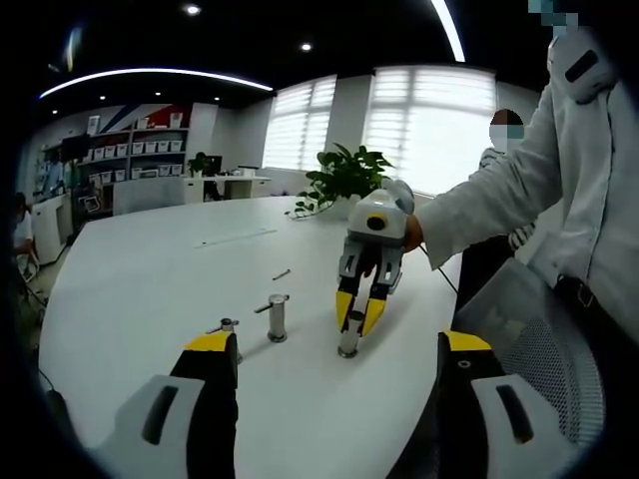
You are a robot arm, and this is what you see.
Work out how far point (x=363, y=123) is from the camera's viewpoint.
Options: 0.64 m | 0.32 m | 1.28 m | 2.54 m
=> 2.54 m
Which is nearer to the camera, would you say: point (x=312, y=172) or point (x=402, y=137)?
Options: point (x=402, y=137) | point (x=312, y=172)
=> point (x=312, y=172)
Say how far point (x=312, y=172) is from point (x=207, y=303).
Options: 1.74 m | 0.80 m | 3.79 m
=> 0.80 m
How much farther from the viewer is point (x=356, y=149) than point (x=207, y=303)?
Options: 1.16 m | 1.67 m | 3.45 m | 2.40 m
=> 2.40 m
What's the distance to point (x=365, y=97) from the camera position?
Options: 2.43 m | 1.17 m
=> 2.43 m
